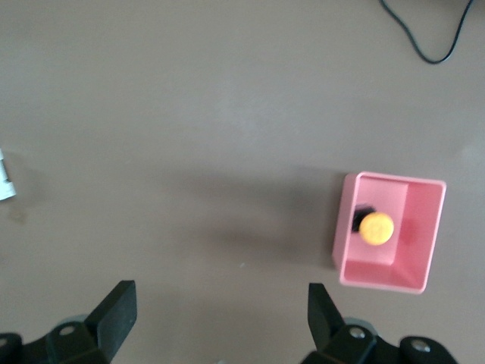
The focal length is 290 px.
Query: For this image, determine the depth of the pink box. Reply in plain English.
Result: Maybe 433 millimetres.
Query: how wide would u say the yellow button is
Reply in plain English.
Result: About 40 millimetres across.
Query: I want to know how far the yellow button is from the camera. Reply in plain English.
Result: Around 351 millimetres.
